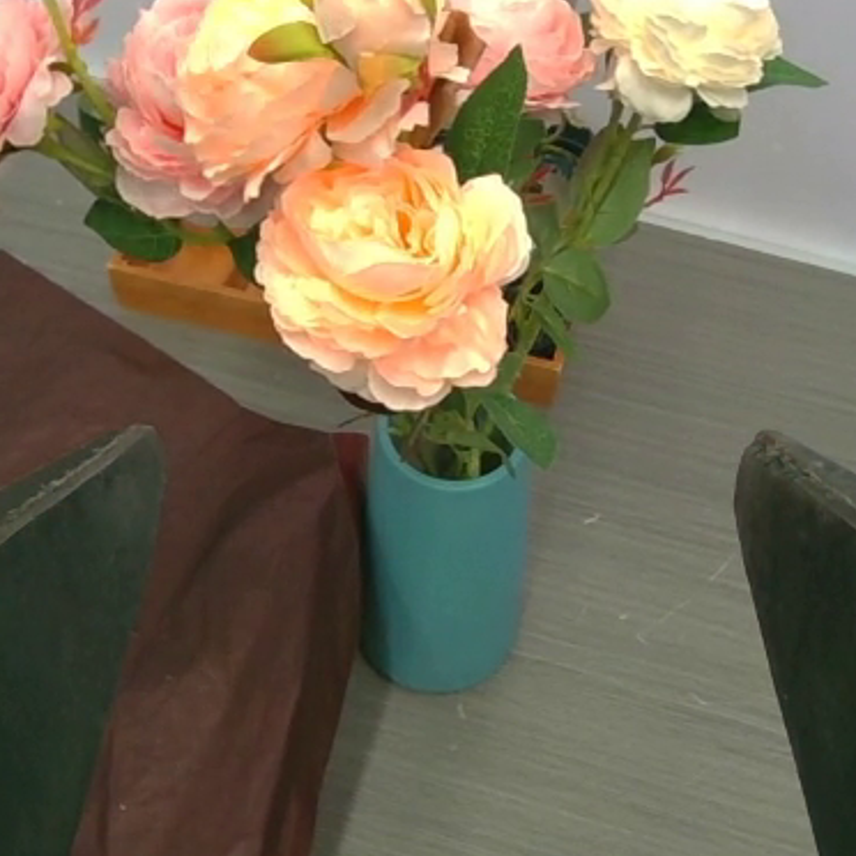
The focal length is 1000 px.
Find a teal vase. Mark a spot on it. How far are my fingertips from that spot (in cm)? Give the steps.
Where the fingertips would meet: at (438, 453), depth: about 14.9 cm
Teal vase: at (440, 525), depth: about 46.9 cm
Ahead = object depth - fingertip depth = 46.9 - 14.9 = 32.0 cm
Right of the fingertips: about -0.6 cm
Down from the fingertips: about 7.3 cm
Total distance = sqrt(ahead^2 + right^2 + down^2) = sqrt(32.0^2 + (-0.6)^2 + 7.3^2) = 32.8 cm
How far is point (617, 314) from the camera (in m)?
0.811
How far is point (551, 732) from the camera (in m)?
0.591
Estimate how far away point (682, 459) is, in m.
0.724
